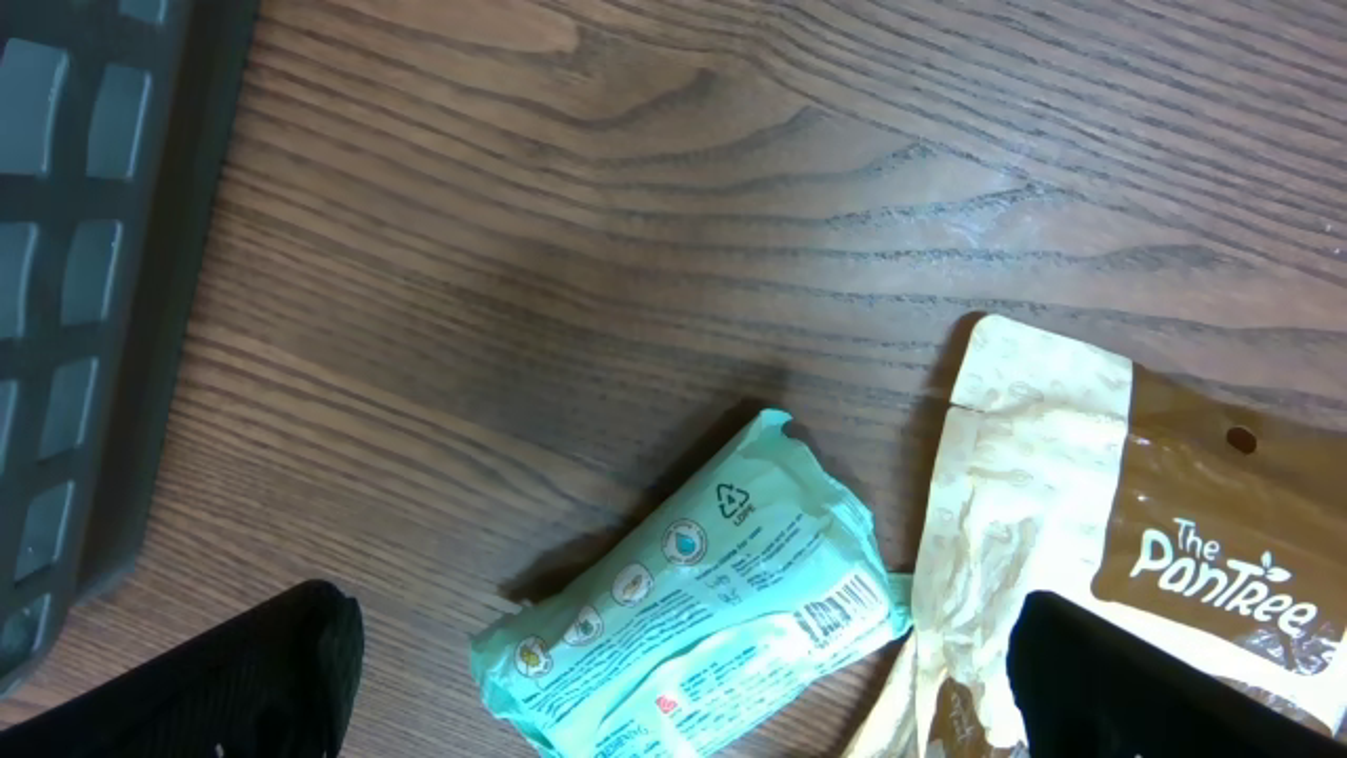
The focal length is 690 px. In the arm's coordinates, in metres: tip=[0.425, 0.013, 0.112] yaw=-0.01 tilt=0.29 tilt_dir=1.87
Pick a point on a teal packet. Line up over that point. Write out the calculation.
Teal packet: at (741, 596)
Going straight down, the gripper lands at: (707, 423)
Gap right in the picture ≈ 0.012 m
Gap up in the picture ≈ -0.044 m
Picture right, in the arm's axes = (cos(yaw), sin(yaw)) = (cos(-0.01), sin(-0.01)) = (1.000, -0.010)
Picture up, in the arm's axes = (-sin(yaw), cos(yaw)) = (0.010, 1.000)
Move = gap right × picture right + gap up × picture up = 0.012 × (1.000, -0.010) + (-0.044) × (0.010, 1.000) = (0.012, -0.044) m
Target = tip + move = (0.425, 0.013) + (0.012, -0.044) = (0.437, -0.031) m
Length of the move = √(0.012² + (-0.044)²) = 0.046 m
Lined up before the move (within 0.02 m)? 0.046 ≥ 0.02, so no
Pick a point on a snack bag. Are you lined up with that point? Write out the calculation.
Snack bag: at (1139, 497)
Going straight down, the gripper lands at: (707, 423)
Gap right in the picture ≈ 0.111 m
Gap up in the picture ≈ -0.008 m
Picture right, in the arm's axes = (cos(yaw), sin(yaw)) = (cos(-0.01), sin(-0.01)) = (1.000, -0.010)
Picture up, in the arm's axes = (-sin(yaw), cos(yaw)) = (0.010, 1.000)
Move = gap right × picture right + gap up × picture up = 0.111 × (1.000, -0.010) + (-0.008) × (0.010, 1.000) = (0.111, -0.009) m
Target = tip + move = (0.425, 0.013) + (0.111, -0.009) = (0.536, 0.004) m
Length of the move = √(0.111² + (-0.009)²) = 0.111 m
Lined up (within 0.02 m)? 0.111 ≥ 0.02, so no
